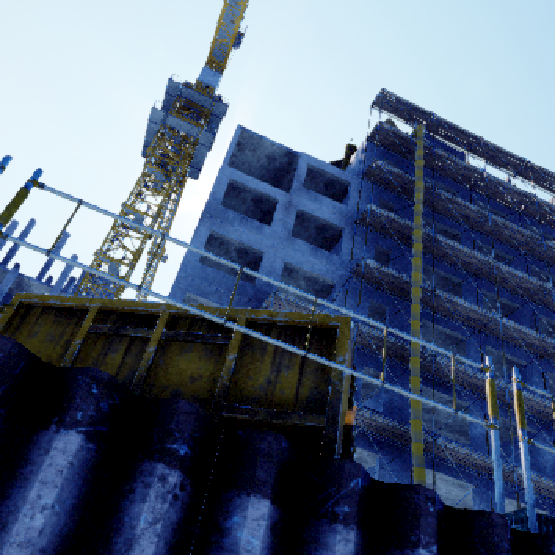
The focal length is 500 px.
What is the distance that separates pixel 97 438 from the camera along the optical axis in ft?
8.03

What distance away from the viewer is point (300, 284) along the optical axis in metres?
27.3

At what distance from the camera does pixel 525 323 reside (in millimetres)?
29826

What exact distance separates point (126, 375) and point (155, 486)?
2.35 m

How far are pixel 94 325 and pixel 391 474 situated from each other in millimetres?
18945

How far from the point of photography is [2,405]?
7.79 ft

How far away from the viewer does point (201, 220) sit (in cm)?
2490

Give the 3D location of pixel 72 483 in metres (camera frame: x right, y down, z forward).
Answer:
(-0.96, 0.97, 2.27)

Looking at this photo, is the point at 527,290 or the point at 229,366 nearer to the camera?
the point at 229,366

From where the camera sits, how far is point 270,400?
4204 millimetres

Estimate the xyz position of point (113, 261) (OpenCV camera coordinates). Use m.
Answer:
(-11.44, -1.10, 34.51)

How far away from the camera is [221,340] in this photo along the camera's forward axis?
4.62 m

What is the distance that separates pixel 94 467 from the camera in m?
2.40

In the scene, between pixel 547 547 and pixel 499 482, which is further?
pixel 499 482

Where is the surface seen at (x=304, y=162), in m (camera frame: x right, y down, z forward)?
(1.57, -6.81, 30.36)

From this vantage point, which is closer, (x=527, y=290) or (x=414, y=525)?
(x=414, y=525)

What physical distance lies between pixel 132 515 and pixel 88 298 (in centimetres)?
329

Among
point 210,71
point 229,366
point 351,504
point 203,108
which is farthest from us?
point 210,71

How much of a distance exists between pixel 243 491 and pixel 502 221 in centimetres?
3287

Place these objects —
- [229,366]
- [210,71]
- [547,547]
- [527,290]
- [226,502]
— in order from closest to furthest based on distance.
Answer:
[226,502] → [547,547] → [229,366] → [527,290] → [210,71]

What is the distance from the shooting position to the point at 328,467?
283 centimetres

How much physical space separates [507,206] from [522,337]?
12.0 metres

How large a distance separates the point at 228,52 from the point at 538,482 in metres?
45.3
